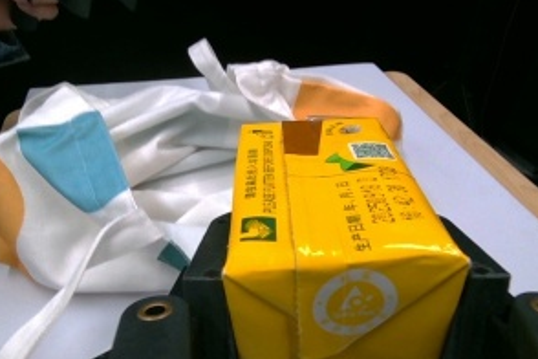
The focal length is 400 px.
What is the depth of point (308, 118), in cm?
37.5
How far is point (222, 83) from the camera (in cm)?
44.1
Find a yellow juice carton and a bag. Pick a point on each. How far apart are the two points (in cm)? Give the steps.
Yellow juice carton: at (348, 264), depth ≈ 6.4 cm
Bag: at (99, 171), depth ≈ 27.3 cm
Difference in the image plane ≈ 14.6 cm
Depth difference = 27.3 − 6.4 = 20.9 cm
Straight-line distance = √(difference in the image plane² + depth difference²) = √(14.6² + 20.9²) = 25.5 cm
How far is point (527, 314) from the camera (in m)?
0.064
